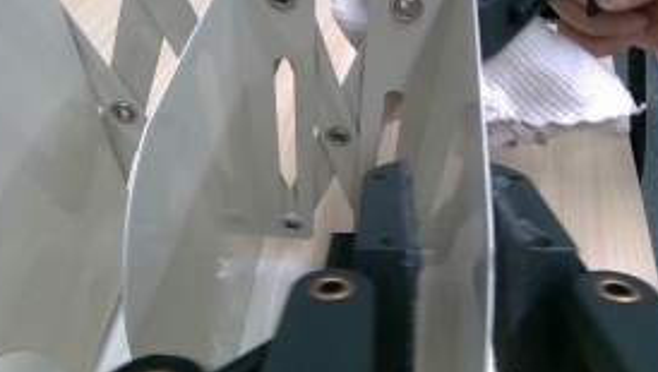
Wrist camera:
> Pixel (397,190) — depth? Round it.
I'd estimate 10 centimetres.
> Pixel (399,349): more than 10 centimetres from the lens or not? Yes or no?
no
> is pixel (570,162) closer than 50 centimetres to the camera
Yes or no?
yes
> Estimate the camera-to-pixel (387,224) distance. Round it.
Pixel (387,224) sits about 8 centimetres away.
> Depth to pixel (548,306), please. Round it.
I'd estimate 7 centimetres.
